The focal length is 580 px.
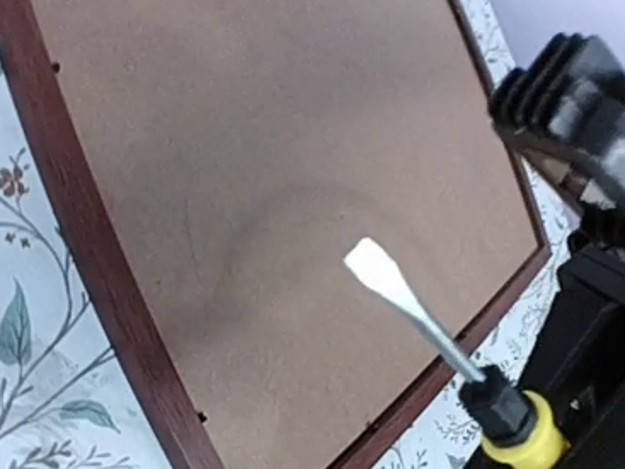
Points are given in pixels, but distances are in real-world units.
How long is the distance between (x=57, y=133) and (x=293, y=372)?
0.157m

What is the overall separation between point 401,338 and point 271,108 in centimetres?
15.6

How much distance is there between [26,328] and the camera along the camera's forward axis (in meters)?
0.200

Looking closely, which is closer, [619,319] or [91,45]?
[619,319]

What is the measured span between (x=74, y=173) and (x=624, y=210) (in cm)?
19.0

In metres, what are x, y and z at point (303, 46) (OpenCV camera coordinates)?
(-0.005, -0.114, 0.341)

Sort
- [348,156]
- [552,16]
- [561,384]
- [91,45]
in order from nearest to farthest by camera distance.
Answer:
[561,384] → [91,45] → [348,156] → [552,16]

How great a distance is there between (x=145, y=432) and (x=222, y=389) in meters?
0.040

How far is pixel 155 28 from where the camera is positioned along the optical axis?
0.264 metres

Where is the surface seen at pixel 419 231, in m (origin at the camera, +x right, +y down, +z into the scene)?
(0.072, -0.003, 0.387)

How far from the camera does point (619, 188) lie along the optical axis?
9.7 cm

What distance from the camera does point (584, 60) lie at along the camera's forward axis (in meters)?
0.098

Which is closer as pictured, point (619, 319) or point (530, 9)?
point (619, 319)

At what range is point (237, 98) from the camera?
294mm

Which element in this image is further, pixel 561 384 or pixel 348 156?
pixel 348 156

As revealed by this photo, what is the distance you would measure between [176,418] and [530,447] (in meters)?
0.147

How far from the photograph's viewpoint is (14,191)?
208mm

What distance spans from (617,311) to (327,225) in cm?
19.2

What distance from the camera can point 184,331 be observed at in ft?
0.789

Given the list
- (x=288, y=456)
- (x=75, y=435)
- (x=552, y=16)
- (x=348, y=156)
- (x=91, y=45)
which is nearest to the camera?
(x=75, y=435)

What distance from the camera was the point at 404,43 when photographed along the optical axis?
433mm

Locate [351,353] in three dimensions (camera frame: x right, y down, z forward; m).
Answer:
(0.021, 0.065, 0.312)

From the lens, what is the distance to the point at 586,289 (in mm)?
157
